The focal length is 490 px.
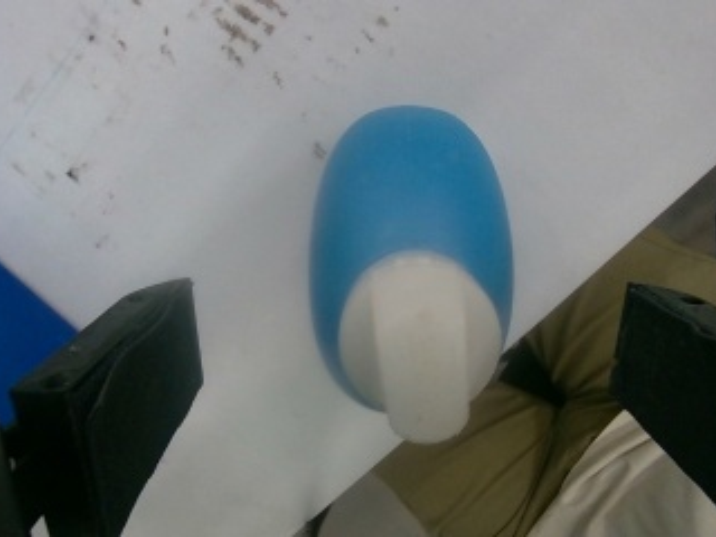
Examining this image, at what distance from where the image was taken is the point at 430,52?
259 millimetres

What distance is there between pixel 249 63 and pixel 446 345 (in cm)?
22.9

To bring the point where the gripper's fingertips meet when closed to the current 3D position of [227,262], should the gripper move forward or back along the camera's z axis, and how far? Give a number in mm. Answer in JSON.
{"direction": "forward", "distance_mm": 177}

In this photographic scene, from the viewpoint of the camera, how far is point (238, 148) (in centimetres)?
27.5

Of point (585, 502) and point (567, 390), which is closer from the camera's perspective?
point (585, 502)

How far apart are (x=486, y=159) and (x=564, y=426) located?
320mm

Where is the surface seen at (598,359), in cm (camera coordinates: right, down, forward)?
(22.1, 8.3, 44.5)

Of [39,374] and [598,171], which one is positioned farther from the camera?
[598,171]

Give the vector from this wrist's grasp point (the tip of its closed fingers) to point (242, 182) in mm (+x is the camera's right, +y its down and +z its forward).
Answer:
(-75, -57, 165)

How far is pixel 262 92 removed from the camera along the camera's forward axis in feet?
0.877

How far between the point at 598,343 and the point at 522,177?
0.240m

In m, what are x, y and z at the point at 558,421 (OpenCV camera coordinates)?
(0.199, 0.152, 0.481)

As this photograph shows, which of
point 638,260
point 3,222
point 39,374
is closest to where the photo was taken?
point 39,374

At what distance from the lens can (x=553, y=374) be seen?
19.64 inches

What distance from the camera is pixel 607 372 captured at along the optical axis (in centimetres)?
44.5

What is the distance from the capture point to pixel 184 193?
11.09 inches

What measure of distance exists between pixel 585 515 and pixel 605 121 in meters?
0.328

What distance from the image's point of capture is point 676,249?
41.6 cm

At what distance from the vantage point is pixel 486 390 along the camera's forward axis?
50.3 cm

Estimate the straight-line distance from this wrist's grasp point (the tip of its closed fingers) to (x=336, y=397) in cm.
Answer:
21.0

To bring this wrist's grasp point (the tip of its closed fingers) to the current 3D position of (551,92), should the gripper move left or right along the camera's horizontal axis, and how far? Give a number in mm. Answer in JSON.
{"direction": "right", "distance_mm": 95}

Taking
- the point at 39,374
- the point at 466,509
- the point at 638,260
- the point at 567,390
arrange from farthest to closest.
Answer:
1. the point at 567,390
2. the point at 466,509
3. the point at 638,260
4. the point at 39,374

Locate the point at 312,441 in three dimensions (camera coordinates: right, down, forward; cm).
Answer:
(-3.0, 11.3, 31.7)

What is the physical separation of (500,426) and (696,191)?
0.698 meters

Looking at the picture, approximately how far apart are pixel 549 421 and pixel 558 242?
280 millimetres

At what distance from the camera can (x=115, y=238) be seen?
11.39 inches

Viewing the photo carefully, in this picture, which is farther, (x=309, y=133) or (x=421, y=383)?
(x=309, y=133)
